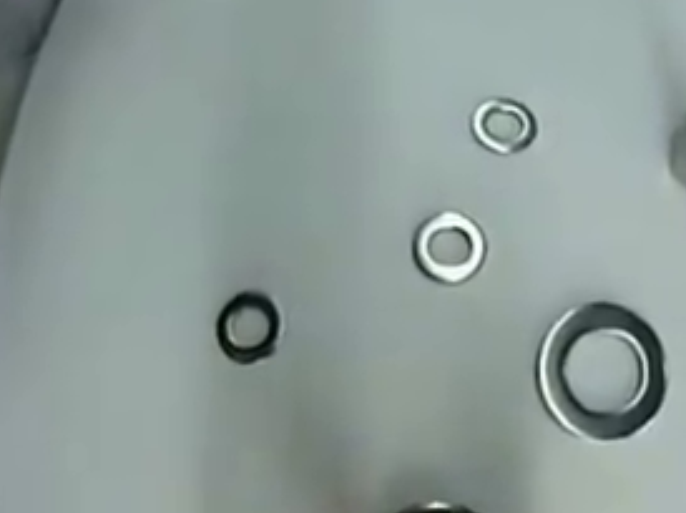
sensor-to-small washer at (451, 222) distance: 14 cm.
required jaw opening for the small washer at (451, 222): 2 cm.
